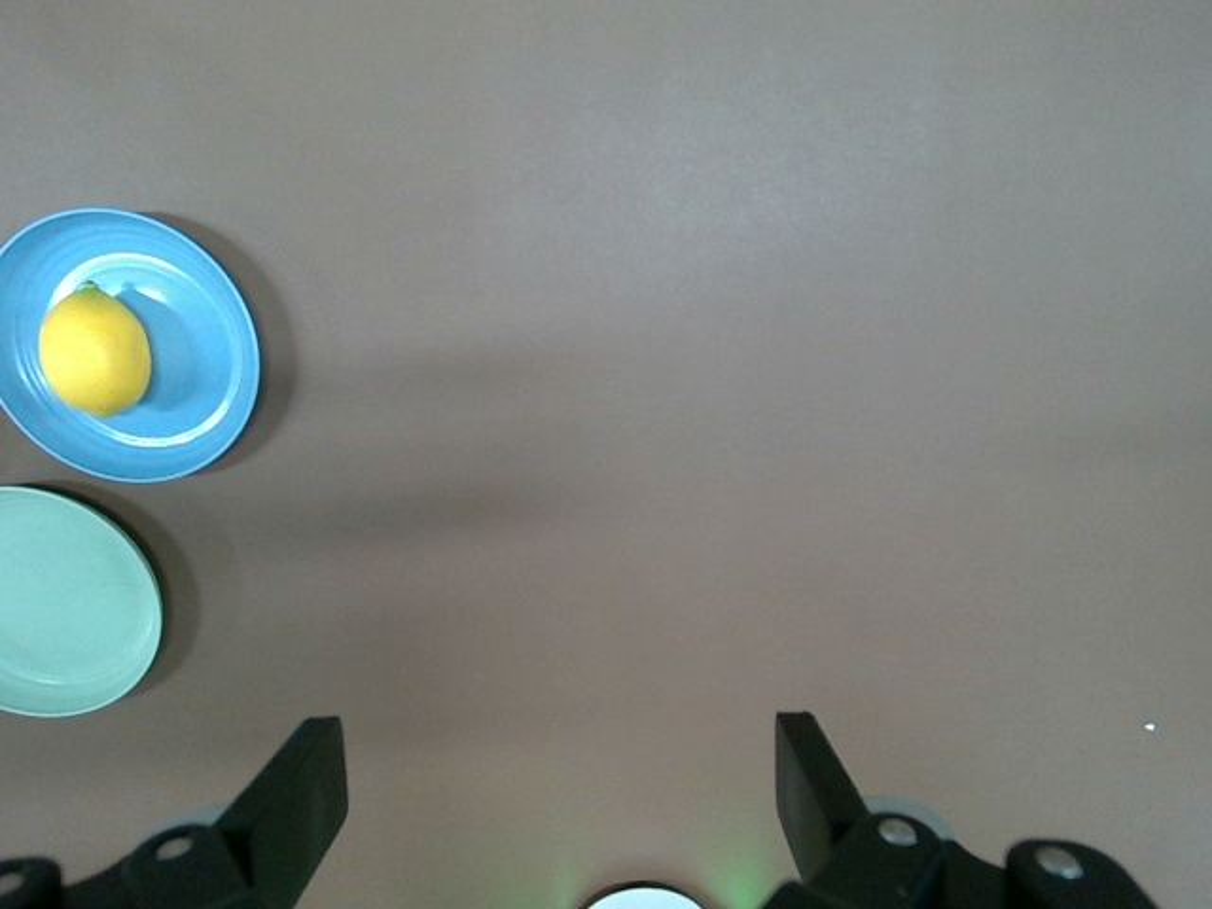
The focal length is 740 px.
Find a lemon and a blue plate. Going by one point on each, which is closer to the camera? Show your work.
Lemon: pixel (95, 351), depth ≈ 48.9 cm
Blue plate: pixel (196, 408), depth ≈ 54.9 cm
Compare the depths: 48.9 < 54.9
Closer: lemon
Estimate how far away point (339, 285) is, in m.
0.54
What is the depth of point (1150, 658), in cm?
63.4
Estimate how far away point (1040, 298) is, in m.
0.55
